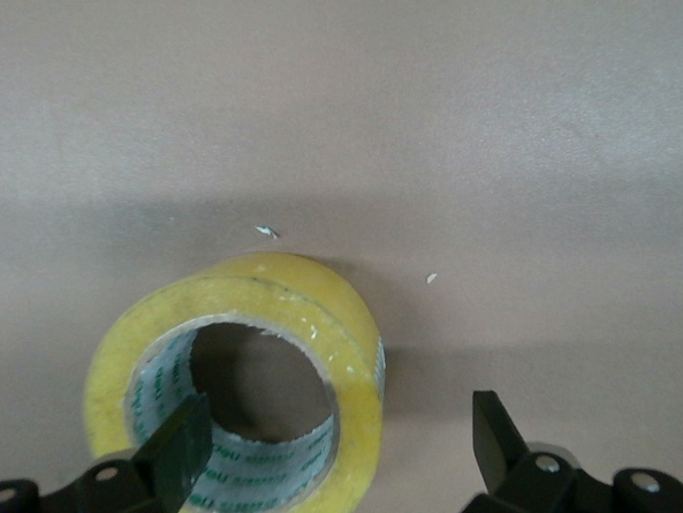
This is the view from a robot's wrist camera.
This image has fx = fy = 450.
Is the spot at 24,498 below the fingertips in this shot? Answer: yes
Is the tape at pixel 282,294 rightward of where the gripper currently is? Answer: no
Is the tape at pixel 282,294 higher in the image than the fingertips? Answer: yes
